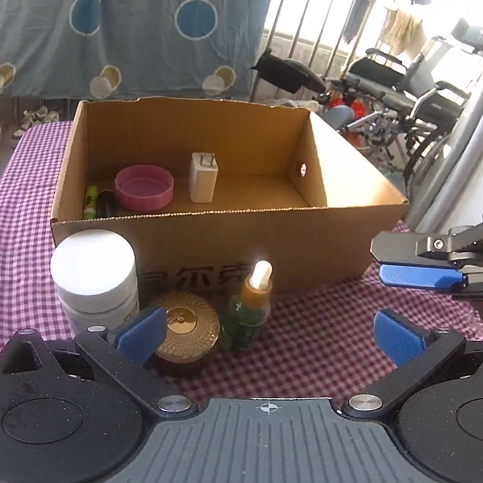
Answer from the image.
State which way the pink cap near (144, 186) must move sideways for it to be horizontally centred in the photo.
right

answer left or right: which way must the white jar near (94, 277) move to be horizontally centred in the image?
right

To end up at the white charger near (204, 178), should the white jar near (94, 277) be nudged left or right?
right

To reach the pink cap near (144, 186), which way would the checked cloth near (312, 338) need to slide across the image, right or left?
left

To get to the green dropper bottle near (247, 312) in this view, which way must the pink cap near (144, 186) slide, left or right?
right

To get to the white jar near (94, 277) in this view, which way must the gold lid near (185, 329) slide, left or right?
left

